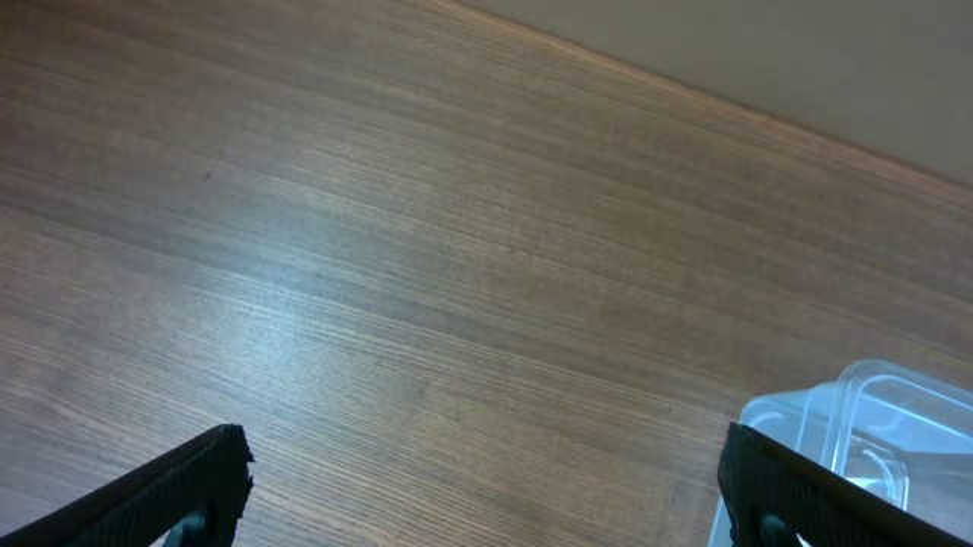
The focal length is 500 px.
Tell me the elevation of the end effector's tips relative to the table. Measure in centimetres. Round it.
22
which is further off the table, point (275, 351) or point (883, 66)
point (883, 66)
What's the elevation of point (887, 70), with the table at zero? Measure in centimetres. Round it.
8
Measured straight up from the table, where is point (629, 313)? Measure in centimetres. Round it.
0
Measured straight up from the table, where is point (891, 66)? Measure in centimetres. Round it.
8
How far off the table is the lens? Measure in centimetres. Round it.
32
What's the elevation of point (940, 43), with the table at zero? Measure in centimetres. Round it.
10
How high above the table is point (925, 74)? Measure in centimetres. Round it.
8
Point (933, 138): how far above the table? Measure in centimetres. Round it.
4
